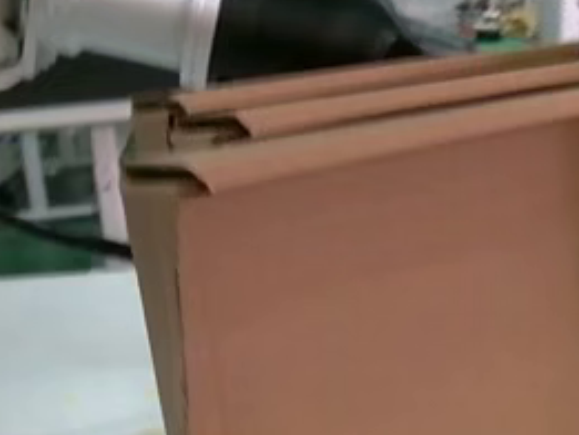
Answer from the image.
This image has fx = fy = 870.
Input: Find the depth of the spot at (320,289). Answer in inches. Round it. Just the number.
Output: 9
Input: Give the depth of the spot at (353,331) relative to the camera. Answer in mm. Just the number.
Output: 239
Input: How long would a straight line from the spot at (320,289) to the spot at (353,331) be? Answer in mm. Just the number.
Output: 16
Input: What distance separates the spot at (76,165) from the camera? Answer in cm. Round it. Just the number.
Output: 444
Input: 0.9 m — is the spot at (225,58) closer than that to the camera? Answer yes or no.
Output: Yes.
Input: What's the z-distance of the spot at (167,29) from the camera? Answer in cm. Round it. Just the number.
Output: 44
